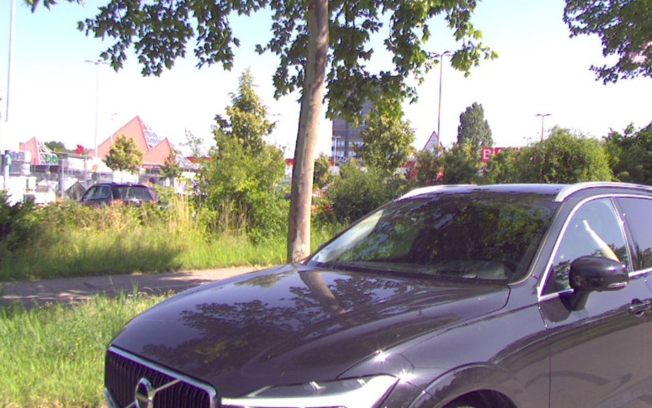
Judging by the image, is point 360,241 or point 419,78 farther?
point 419,78

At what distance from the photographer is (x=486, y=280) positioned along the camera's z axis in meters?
4.42

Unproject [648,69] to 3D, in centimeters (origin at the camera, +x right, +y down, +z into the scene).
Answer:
(912, -367, 1913)

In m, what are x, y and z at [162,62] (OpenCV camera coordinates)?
(-2.63, -2.20, 10.52)

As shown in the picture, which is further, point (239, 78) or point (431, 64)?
point (239, 78)

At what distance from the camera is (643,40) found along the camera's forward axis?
51.6 ft

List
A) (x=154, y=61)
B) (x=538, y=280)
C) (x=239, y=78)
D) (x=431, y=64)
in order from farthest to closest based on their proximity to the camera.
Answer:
(x=239, y=78) → (x=154, y=61) → (x=431, y=64) → (x=538, y=280)

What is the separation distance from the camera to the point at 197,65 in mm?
9590

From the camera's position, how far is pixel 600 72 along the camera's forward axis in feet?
59.9

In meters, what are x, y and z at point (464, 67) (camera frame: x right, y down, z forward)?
(2.04, -1.93, 9.86)

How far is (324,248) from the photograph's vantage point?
4.25 m

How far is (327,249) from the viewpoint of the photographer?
4.27 meters

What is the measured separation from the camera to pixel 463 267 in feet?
15.1

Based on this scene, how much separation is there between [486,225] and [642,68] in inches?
673

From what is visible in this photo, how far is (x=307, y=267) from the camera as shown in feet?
12.0

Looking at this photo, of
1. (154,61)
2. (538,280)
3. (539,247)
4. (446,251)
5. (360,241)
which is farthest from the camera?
(154,61)

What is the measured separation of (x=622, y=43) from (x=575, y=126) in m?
6.77

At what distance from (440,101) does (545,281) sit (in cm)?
4807

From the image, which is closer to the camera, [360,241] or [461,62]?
[360,241]

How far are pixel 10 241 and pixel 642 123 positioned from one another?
3065 centimetres

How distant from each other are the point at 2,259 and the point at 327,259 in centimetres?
995

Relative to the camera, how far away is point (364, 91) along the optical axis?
10.3m

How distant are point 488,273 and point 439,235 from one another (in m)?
0.53
